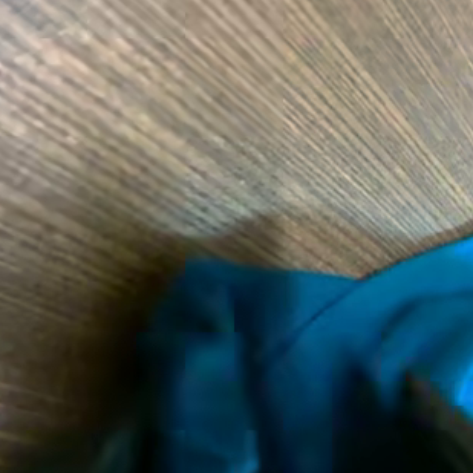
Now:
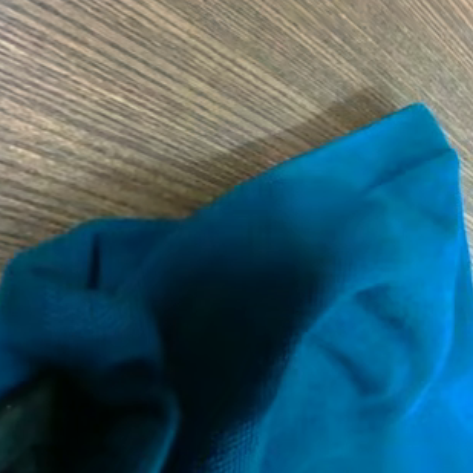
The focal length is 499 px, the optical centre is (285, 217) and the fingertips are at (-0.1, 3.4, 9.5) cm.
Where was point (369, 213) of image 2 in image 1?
out of view
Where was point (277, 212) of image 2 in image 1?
[427, 288]
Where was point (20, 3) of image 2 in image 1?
[306, 92]
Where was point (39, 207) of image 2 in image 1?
[277, 259]
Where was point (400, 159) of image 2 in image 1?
out of view
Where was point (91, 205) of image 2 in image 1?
[309, 263]
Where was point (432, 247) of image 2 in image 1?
out of view
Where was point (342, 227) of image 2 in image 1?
[472, 309]
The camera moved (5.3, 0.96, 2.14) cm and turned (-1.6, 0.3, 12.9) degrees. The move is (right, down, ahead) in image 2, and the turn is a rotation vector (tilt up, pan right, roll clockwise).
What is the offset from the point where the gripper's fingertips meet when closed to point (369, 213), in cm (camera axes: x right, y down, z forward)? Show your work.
Match in image 1: out of view, so can't triangulate
Depth ~ 15.6 cm
Right of the camera = (x - centre x) * depth / focal length = (369 - 285) * 15.6 / 499 = 2.6 cm
Down from the camera = (y - centre y) * depth / focal length = (213 - 217) * 15.6 / 499 = -0.1 cm
From the fingertips = (right, down, depth) - fingertips = (2.6, -0.1, 15.6) - (-0.1, 3.4, 9.5) = (2.7, -3.5, 6.1) cm
Would closing now pinch that exact spot? no
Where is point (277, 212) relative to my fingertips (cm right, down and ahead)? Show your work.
Match in image 1: (427, 288)
Lens distortion: small
Without the rotation = (427, 288) rotated by (1.6, -0.3, -12.9) degrees = (434, 241)
Shift in x = 434 - 277 = 157 px
Pixels from centre = 434 - 285 = 149 px
Depth = (focal length * move right - pixels from centre * move ahead) / shift = (499 * 5.3 - 149 * 2.14) / 157 = (2644.7 - 318.86) / 157 = 2325.84 / 157 = 14.8 cm
Right of the camera = (x - centre x) * depth / focal length = (277 - 285) * 14.8 / 499 = -0.2 cm
Down from the camera = (y - centre y) * depth / focal length = (212 - 217) * 14.8 / 499 = -0.1 cm
From the fingertips = (right, down, depth) - fingertips = (-0.2, -0.1, 14.8) - (-0.1, 3.4, 9.5) = (-0.1, -3.5, 5.3) cm
Would closing now pinch that exact spot? no
